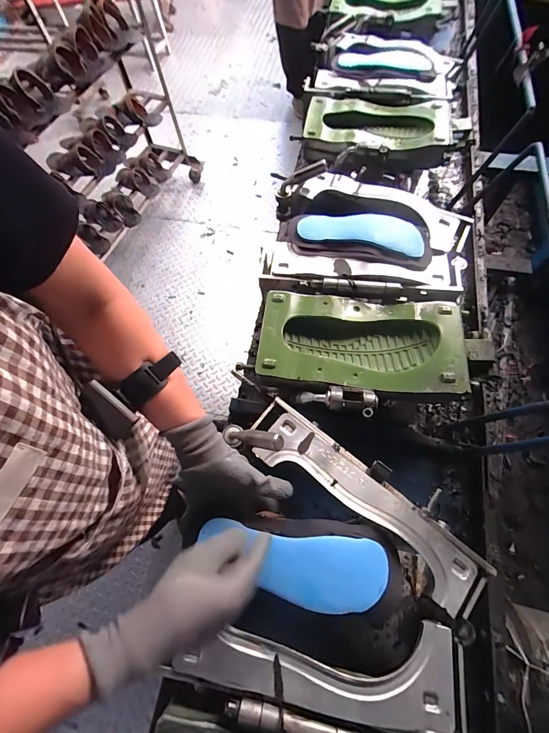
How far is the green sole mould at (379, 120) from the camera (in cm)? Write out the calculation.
Endpoints: (304, 120), (451, 128)
Physical size ≈ 36.0 cm
Size in the image = √((451 - 304)² + (128 - 120)²) = 147 px
Focal length ≈ 320 px
Depth = focal length · physical size / size in the image = 320 · 36.0 / 147 = 78.4 cm
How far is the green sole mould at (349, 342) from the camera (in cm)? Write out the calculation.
Endpoints: (259, 337), (465, 350)
Physical size ≈ 36.1 cm
Size in the image = √((465 - 259)² + (350 - 337)²) = 206 px
Depth = focal length · physical size / size in the image = 320 · 36.1 / 206 = 56.1 cm
